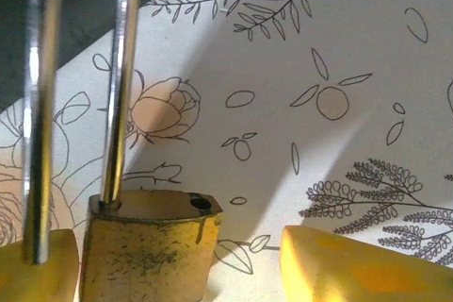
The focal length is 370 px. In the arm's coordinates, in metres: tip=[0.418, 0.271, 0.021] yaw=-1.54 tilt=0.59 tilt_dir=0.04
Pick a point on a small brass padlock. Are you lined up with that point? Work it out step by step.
Small brass padlock: at (150, 258)
Where the gripper would land: (179, 246)
Gap right in the picture ≈ -0.007 m
Gap up in the picture ≈ -0.001 m
Picture right, in the arm's axes = (cos(yaw), sin(yaw)) = (cos(-1.54), sin(-1.54)) = (0.031, -1.000)
Picture up, in the arm's axes = (-sin(yaw), cos(yaw)) = (1.000, 0.031)
Move = gap right × picture right + gap up × picture up = -0.007 × (0.031, -1.000) + (-0.001) × (1.000, 0.031) = (-0.001, 0.007) m
Goal = tip + move = (0.418, 0.271) + (-0.001, 0.007) = (0.417, 0.278) m
Length of the move = √((-0.001)² + 0.007²) = 0.007 m
Lined up (within 0.02 m)? 0.007 < 0.02, so yes
